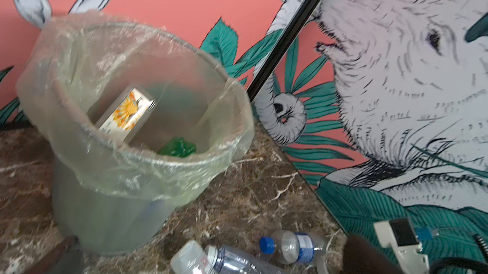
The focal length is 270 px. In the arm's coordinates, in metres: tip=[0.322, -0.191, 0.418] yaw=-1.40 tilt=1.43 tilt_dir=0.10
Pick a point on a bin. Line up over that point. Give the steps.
Bin: at (107, 216)
Where the gripper would land: below the picture
Gap right in the picture ≈ -0.029 m
Gap up in the picture ≈ 0.158 m
Picture right, in the arm's axes = (cos(yaw), sin(yaw)) = (cos(-1.40), sin(-1.40)) = (0.170, -0.985)
Picture up, in the arm's axes = (-sin(yaw), cos(yaw)) = (0.985, 0.170)
Move = gap right · picture right + gap up · picture up = -0.029 · (0.170, -0.985) + 0.158 · (0.985, 0.170) = (0.151, 0.055) m
Target = tip + move = (0.322, -0.191) + (0.151, 0.055) = (0.473, -0.136) m
Length of the move = √(0.151² + 0.055²) = 0.161 m
Lined up before moving (within 0.02 m)? 0.161 ≥ 0.02, so no
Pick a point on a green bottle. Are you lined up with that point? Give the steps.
Green bottle: at (178, 148)
Where the gripper would land: below the picture
Gap right in the picture ≈ 0.047 m
Gap up in the picture ≈ 0.268 m
Picture right, in the arm's axes = (cos(yaw), sin(yaw)) = (cos(-1.40), sin(-1.40)) = (0.170, -0.985)
Picture up, in the arm's axes = (-sin(yaw), cos(yaw)) = (0.985, 0.170)
Move = gap right · picture right + gap up · picture up = 0.047 · (0.170, -0.985) + 0.268 · (0.985, 0.170) = (0.272, -0.001) m
Target = tip + move = (0.322, -0.191) + (0.272, -0.001) = (0.594, -0.192) m
Length of the move = √(0.272² + (-0.001)²) = 0.272 m
Lined up (within 0.02 m)? 0.272 ≥ 0.02, so no
